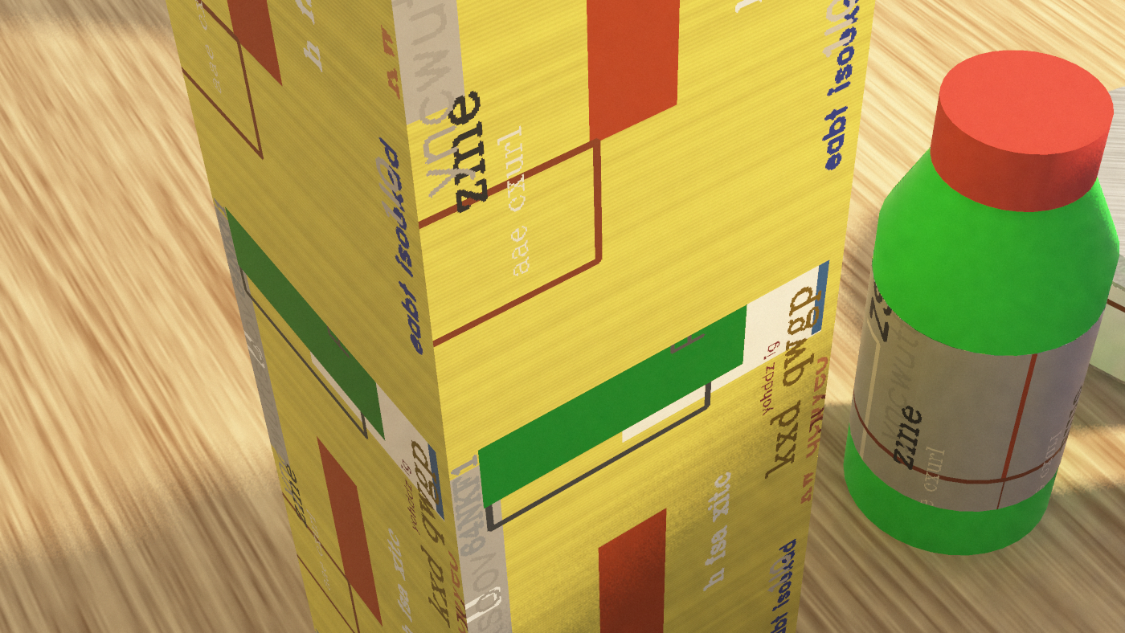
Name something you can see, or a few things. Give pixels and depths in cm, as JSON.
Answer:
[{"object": "bottle", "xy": [983, 307], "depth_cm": 29.6}]

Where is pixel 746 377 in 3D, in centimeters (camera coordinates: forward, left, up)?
(23.8, -2.7, -0.9)

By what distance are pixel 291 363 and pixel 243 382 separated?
0.14 m

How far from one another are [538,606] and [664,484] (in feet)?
0.08

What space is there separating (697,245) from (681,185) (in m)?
0.01

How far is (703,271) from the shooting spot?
21.5 cm

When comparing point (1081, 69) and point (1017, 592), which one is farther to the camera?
point (1017, 592)

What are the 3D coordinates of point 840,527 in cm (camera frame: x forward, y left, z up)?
(35.3, -6.0, -4.5)

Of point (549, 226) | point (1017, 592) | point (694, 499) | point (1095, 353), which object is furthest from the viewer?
point (1095, 353)

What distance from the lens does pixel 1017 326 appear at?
29.8 centimetres

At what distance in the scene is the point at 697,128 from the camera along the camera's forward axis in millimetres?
197

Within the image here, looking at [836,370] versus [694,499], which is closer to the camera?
[694,499]

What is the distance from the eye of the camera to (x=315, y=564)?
0.30m

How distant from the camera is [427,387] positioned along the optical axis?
20.0 centimetres

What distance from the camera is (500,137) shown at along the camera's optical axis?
0.584ft

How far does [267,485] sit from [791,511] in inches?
5.52

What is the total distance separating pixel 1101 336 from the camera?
1.216 feet

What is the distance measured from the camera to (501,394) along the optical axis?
20.5cm
